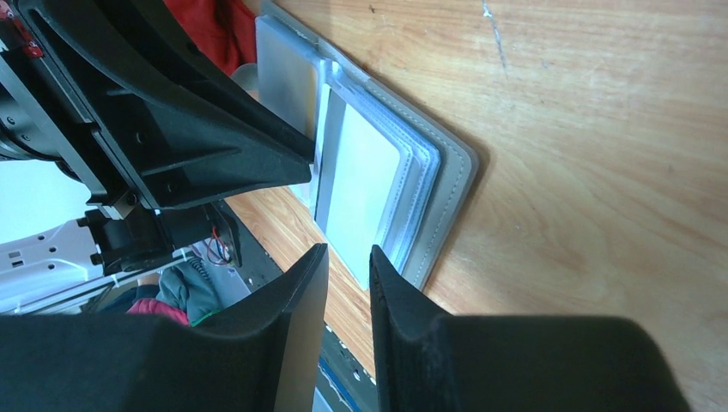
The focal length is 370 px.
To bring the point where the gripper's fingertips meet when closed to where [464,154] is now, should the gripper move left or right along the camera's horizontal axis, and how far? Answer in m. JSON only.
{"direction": "right", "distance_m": 0.040}

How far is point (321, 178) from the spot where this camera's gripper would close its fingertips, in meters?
0.056

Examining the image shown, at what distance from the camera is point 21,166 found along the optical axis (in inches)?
24.27

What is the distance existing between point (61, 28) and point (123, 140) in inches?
1.83

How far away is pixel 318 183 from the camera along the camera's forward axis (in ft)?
0.642

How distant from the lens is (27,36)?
139mm

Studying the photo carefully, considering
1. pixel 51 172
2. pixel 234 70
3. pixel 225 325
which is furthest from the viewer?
pixel 51 172

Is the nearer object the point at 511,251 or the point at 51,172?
the point at 511,251

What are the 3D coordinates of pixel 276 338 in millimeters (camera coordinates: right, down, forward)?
(-15, 24, 65)

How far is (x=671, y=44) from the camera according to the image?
7.3cm

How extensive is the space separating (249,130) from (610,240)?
14.8cm

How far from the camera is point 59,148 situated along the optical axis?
0.164 meters

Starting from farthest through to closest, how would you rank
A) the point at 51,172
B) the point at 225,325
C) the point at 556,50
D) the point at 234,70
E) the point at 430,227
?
the point at 51,172, the point at 234,70, the point at 430,227, the point at 556,50, the point at 225,325

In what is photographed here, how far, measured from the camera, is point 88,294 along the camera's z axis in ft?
1.448

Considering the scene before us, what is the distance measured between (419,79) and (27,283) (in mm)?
469

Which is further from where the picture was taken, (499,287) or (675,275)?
(499,287)

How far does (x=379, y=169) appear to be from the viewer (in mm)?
150

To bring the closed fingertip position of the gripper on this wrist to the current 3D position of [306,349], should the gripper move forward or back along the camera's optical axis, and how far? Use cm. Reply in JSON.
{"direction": "back", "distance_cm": 5.3}

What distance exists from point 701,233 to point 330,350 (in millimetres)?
284

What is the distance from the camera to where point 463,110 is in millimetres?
121

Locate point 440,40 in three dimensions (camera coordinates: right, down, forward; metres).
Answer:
(0.026, -0.053, 0.119)

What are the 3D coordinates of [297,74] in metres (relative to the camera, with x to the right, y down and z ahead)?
(-0.031, -0.064, 0.181)

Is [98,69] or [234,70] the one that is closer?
[98,69]

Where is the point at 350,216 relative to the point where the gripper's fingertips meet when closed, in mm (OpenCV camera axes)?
(1, -13, 32)

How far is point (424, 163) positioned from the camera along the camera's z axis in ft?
0.426

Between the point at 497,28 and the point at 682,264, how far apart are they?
0.244ft

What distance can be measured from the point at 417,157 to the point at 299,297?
67mm
